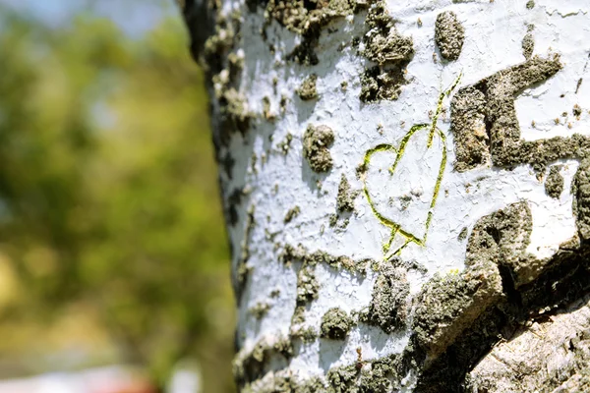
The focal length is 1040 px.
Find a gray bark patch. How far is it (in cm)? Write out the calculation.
Location: (449, 34)
Opposite edges: (445, 11), (452, 59)
Apparent size = √((452 − 445)² + (59 − 11)²) = 49 px
Physical size ≈ 2.6 cm
Distance = focal length × physical size / apparent size = 1040 × 2.6 / 49 = 55.2 cm
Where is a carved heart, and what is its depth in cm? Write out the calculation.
Location: (406, 184)
Opposite edges: (394, 252), (420, 124)
Apparent size = √((420 − 394)² + (252 − 124)²) = 131 px
Physical size ≈ 7.1 cm
Distance = focal length × physical size / apparent size = 1040 × 7.1 / 131 = 56.4 cm
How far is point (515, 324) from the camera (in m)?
0.542
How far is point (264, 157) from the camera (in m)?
0.661
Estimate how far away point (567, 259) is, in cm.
52.7
